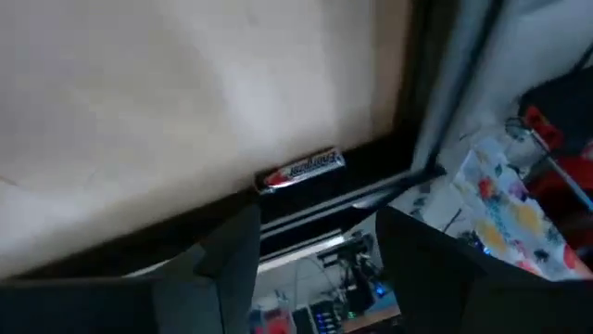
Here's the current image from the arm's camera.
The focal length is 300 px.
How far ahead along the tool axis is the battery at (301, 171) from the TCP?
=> Roughly 0.038 m.
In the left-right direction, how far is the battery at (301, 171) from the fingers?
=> Close to 0.008 m left.
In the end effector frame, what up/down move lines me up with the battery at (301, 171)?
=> Jog 0.003 m up.
